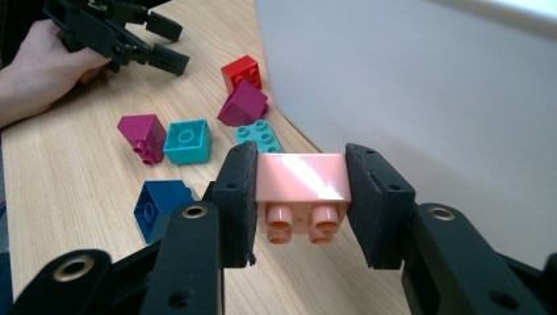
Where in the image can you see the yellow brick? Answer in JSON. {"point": null}
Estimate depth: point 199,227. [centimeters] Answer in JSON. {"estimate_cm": 6.5}
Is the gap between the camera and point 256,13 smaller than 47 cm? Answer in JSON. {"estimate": true}
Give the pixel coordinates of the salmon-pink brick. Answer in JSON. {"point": [302, 177]}
